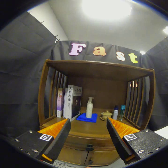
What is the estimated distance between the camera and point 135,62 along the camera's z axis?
3.907 ft

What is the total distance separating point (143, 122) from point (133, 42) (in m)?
2.935

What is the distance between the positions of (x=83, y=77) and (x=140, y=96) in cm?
47.5

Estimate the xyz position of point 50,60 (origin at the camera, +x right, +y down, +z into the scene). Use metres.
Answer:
(-0.171, -0.139, 0.344)

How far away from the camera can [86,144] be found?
25.8cm

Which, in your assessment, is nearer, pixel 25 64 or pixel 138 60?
pixel 25 64

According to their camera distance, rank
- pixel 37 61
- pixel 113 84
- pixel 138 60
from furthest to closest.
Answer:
pixel 138 60, pixel 37 61, pixel 113 84

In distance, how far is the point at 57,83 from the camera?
47.9 cm

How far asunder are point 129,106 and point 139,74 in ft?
0.936

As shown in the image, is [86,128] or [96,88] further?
[96,88]

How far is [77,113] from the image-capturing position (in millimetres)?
532

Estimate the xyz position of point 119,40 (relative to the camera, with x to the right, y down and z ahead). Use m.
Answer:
(1.233, -1.804, 2.077)

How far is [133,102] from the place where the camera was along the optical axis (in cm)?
43.1

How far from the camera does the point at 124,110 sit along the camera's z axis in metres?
0.524

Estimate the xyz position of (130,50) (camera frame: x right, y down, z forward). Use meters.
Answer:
(0.976, -0.851, 1.271)

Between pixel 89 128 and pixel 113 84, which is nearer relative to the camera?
pixel 89 128

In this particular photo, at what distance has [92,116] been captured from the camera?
52.2 centimetres

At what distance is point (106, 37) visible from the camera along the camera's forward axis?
85.53 inches

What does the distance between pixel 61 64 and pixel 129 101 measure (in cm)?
54.3

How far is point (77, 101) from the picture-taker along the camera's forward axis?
0.513 m

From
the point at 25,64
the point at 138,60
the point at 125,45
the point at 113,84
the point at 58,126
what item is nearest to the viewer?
the point at 58,126

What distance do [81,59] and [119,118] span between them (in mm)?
1106

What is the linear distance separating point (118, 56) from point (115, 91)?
3.196 feet
